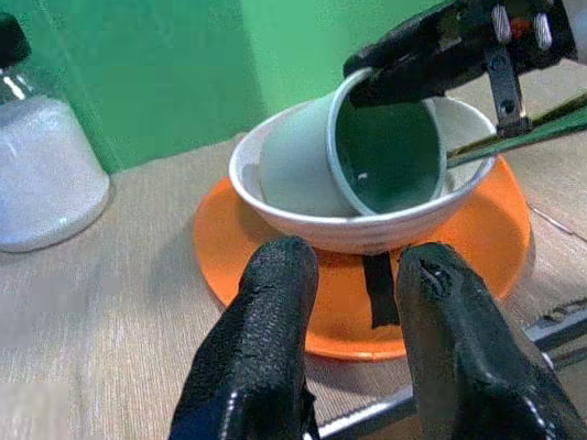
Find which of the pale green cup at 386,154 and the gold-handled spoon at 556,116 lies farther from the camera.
pale green cup

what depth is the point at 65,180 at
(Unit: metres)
0.371

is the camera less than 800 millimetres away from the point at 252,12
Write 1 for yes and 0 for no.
1

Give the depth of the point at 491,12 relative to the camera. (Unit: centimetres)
17.0

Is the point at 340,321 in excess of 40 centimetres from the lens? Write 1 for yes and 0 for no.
0

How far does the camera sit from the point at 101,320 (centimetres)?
30.0

